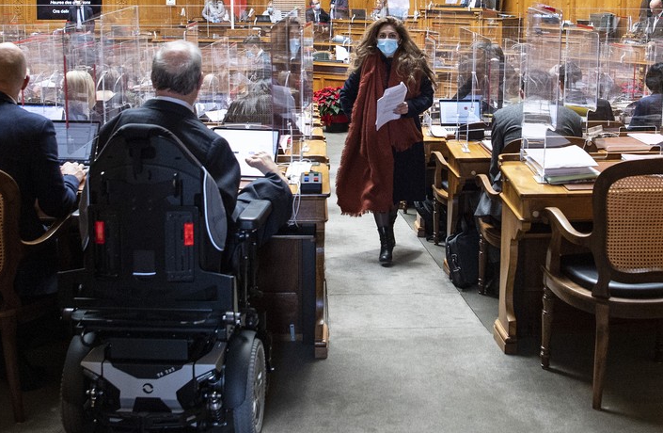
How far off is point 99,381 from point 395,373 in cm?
142

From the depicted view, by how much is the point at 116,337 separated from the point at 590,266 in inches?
75.4

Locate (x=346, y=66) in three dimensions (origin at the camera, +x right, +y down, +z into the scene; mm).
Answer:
(208, -2080, 12718)

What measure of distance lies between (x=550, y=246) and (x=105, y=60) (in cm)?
277

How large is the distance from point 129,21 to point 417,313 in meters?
4.85

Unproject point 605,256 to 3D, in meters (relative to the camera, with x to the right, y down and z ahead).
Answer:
(1.02, 0.15, 3.43)

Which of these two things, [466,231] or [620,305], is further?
[466,231]

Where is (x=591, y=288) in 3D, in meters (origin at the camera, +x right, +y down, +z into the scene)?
(1.00, 0.28, 3.56)

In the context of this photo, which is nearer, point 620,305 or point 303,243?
point 620,305

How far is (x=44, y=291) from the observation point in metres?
3.53

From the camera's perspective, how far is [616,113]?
6.16 meters

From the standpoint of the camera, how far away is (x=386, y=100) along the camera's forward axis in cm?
543

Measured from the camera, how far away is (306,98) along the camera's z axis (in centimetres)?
530

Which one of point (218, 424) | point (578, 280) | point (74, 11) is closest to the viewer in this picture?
point (218, 424)

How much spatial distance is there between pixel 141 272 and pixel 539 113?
7.13 feet

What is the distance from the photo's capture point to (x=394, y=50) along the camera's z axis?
18.0 ft

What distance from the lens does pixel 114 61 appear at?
5.22 m

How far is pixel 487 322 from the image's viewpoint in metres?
4.59

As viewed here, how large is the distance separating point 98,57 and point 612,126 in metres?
3.16

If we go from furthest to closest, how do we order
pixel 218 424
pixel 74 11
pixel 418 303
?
1. pixel 74 11
2. pixel 418 303
3. pixel 218 424

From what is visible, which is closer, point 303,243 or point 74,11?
point 303,243

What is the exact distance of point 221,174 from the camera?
302cm

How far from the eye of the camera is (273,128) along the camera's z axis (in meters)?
4.57
